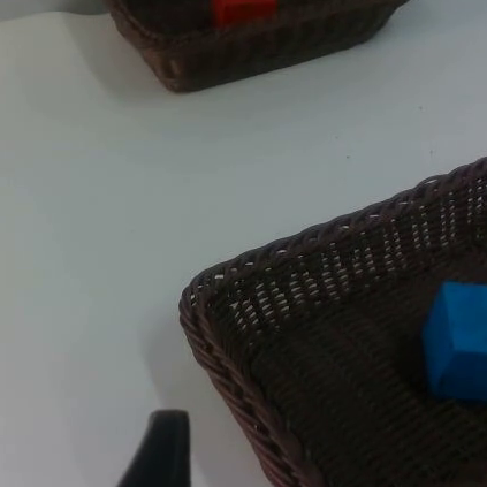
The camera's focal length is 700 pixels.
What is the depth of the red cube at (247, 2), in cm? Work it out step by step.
Actual size ≈ 6.1 cm
Opposite edges: (211, 2), (276, 2)
Apparent size = 276 − 211 = 65 px
Depth = focal length × actual size ÷ apparent size = 700 × 6.1 ÷ 65 = 65.7 cm
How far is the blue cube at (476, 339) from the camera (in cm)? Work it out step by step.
Actual size ≈ 6.9 cm
Opposite edges: (476, 284), (476, 400)
Apparent size = 400 − 284 = 116 px
Depth = focal length × actual size ÷ apparent size = 700 × 6.9 ÷ 116 = 41.6 cm
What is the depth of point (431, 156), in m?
0.589
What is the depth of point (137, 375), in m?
0.458
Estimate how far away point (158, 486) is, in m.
0.088
